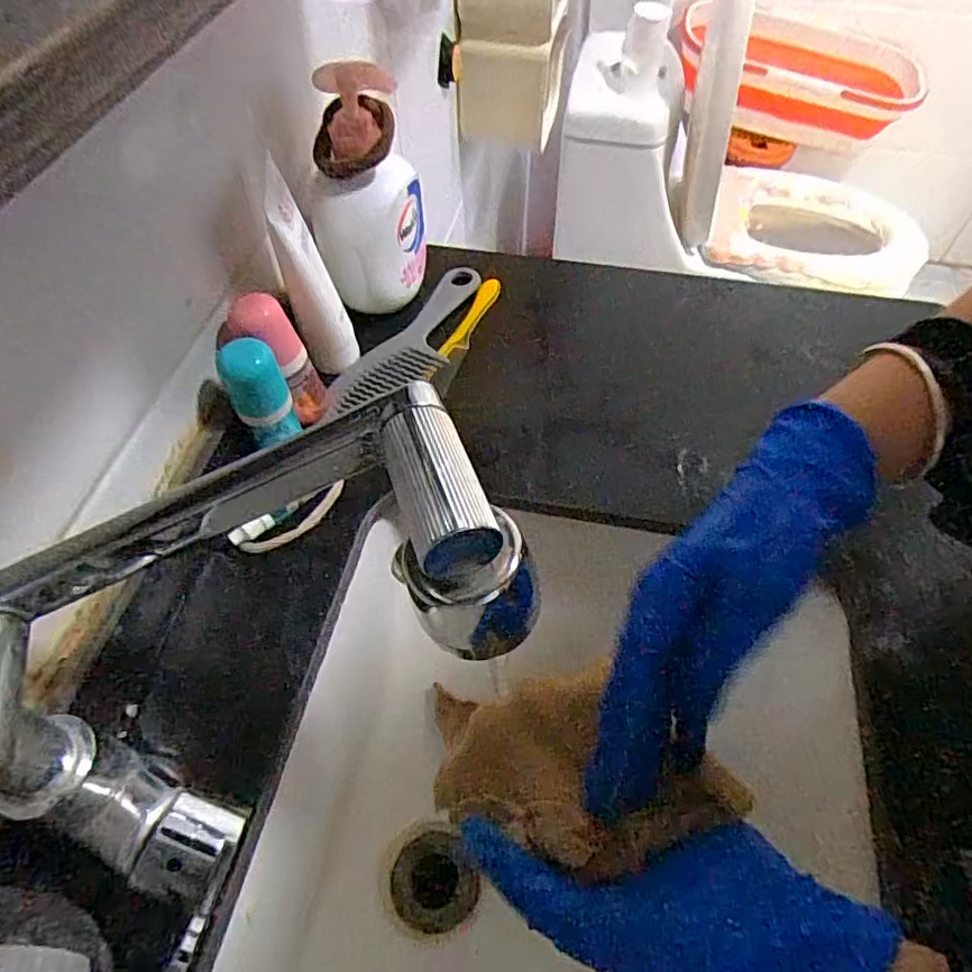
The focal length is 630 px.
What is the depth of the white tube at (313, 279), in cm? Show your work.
Opposite edges: (267, 157), (355, 362)
True size ≈ 15.1 cm
Size in pixels = √((355 − 267)² + (362 − 157)²) = 223 px
Distance = focal length × true size / size in pixels = 630 × 15.1 / 223 = 42.7 cm
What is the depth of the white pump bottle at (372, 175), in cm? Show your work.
Opposite edges: (358, 60), (373, 314)
True size ≈ 18.5 cm
Size in pixels = √((373 − 358)² + (314 − 60)²) = 254 px
Distance = focal length × true size / size in pixels = 630 × 18.5 / 254 = 45.9 cm
